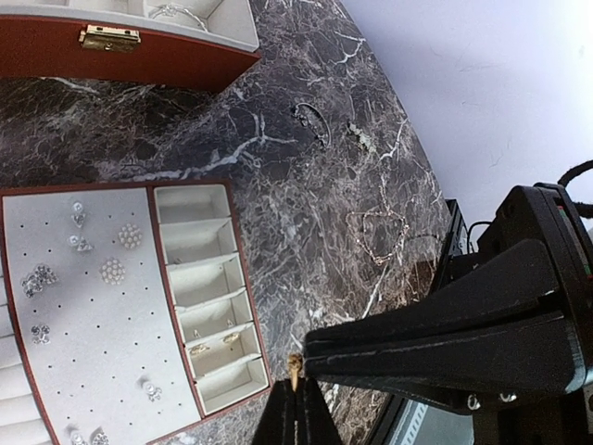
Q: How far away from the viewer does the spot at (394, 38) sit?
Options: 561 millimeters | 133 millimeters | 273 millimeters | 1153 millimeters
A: 561 millimeters
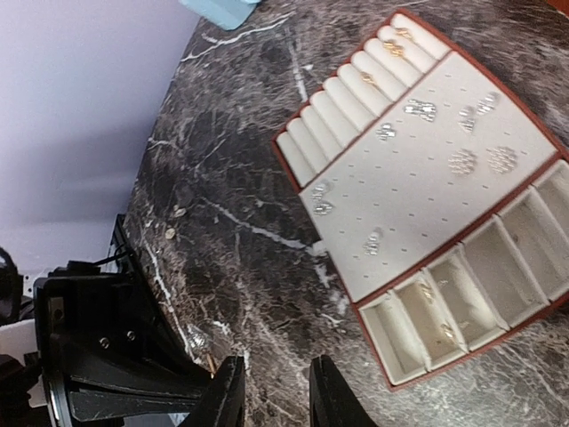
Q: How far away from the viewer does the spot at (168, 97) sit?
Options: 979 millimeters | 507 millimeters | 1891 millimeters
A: 507 millimeters
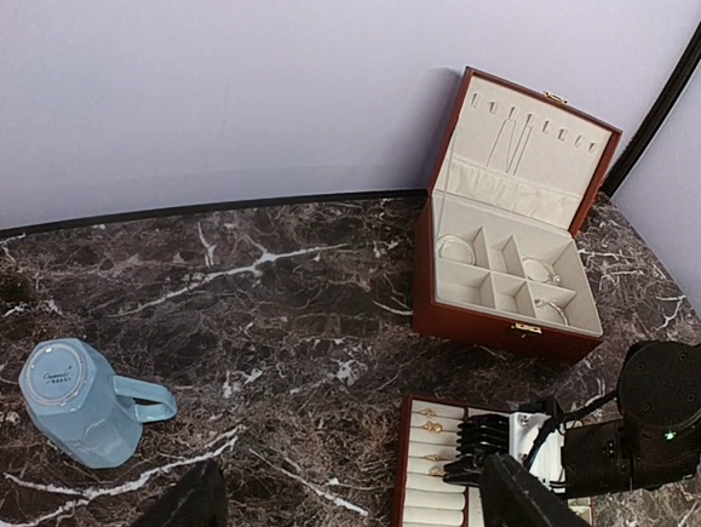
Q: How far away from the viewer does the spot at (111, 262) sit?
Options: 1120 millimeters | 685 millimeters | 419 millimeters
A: 419 millimeters
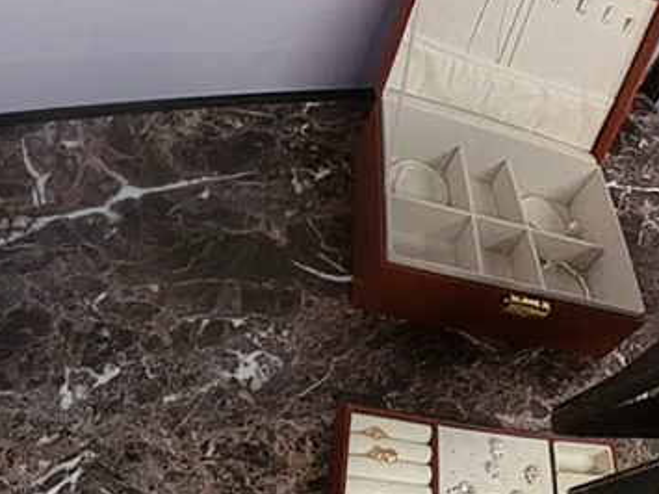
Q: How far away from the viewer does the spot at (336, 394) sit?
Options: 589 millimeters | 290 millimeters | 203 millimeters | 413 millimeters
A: 413 millimeters
